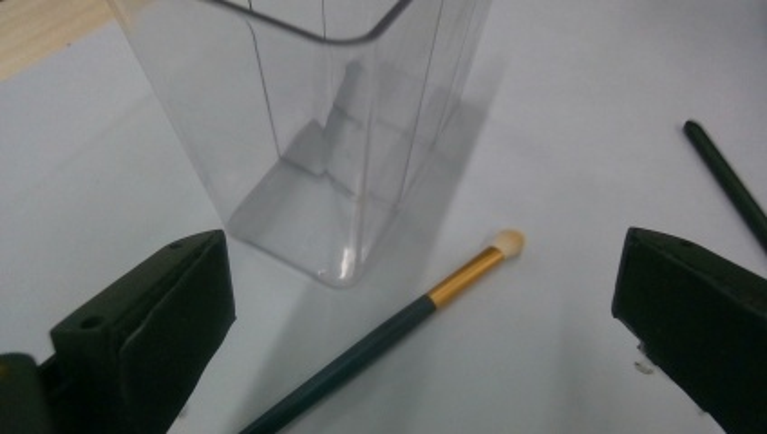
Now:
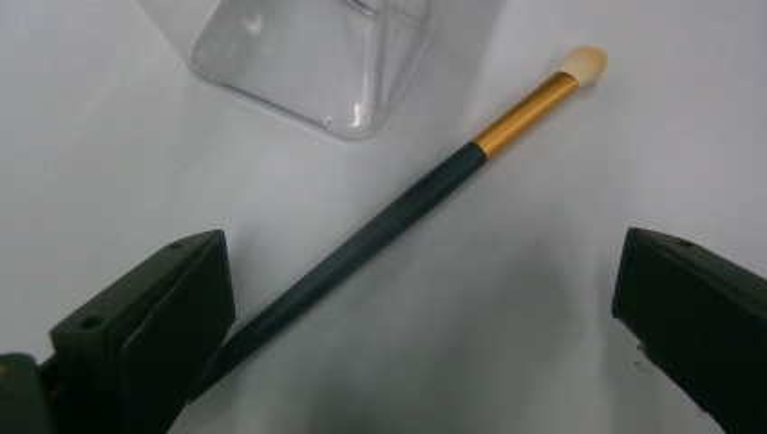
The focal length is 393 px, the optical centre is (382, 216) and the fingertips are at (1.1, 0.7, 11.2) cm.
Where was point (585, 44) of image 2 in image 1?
[509, 227]
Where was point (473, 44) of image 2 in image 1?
[430, 223]
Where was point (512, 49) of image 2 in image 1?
[458, 228]
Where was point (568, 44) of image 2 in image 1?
[498, 226]
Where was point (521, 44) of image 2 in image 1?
[465, 225]
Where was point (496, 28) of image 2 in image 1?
[447, 212]
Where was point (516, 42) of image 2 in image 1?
[461, 223]
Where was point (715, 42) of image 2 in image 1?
[605, 230]
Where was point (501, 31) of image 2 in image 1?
[451, 215]
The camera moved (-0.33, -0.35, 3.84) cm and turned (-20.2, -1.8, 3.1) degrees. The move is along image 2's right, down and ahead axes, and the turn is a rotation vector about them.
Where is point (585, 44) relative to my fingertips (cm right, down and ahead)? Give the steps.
Same point in image 1: (509, 227)
Lens distortion: small
Without the rotation = (509, 227) rotated by (20.2, 1.8, -3.1) degrees = (527, 75)
Parallax in x = 527 - 585 = -58 px
Pixels from centre = 527 - 382 = 145 px
Depth = (focal length * move right - pixels from centre * move ahead) / parallax = (393 * (-0.33) - 145 * 3.84) / (-58) = (-129.69 - 556.8) / (-58) = -686.49 / (-58) = 11.8 cm
Right of the camera = (x - centre x) * depth / focal length = (585 - 382) * 11.8 / 393 = 6.1 cm
Down from the camera = (y - centre y) * depth / focal length = (44 - 216) * 11.8 / 393 = -5.2 cm
Offset = (right, down, depth) - fingertips = (6.1, -5.2, 11.8) - (1.1, 0.7, 11.2) = (5.0, -5.9, 0.6) cm
Between the fingers? no
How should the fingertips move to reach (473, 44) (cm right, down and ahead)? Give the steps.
Same point in image 1: (430, 223)
Lens distortion: small
Without the rotation = (430, 223) rotated by (20.2, 1.8, -3.1) degrees = (442, 76)
Parallax in y = 76 - 44 = 32 px
Pixels from centre = 76 - 216 = -140 px
Depth = (focal length * move down - pixels from centre * move ahead) / parallax = (393 * (-0.35) - (-140) * 3.84) / 32 = (-137.55 - (-537.6)) / 32 = 400.05 / 32 = 12.5 cm
Right of the camera = (x - centre x) * depth / focal length = (473 - 382) * 12.5 / 393 = 2.9 cm
Down from the camera = (y - centre y) * depth / focal length = (44 - 216) * 12.5 / 393 = -5.5 cm
Offset = (right, down, depth) - fingertips = (2.9, -5.5, 12.5) - (1.1, 0.7, 11.2) = (1.8, -6.2, 1.3) cm
Between the fingers? no
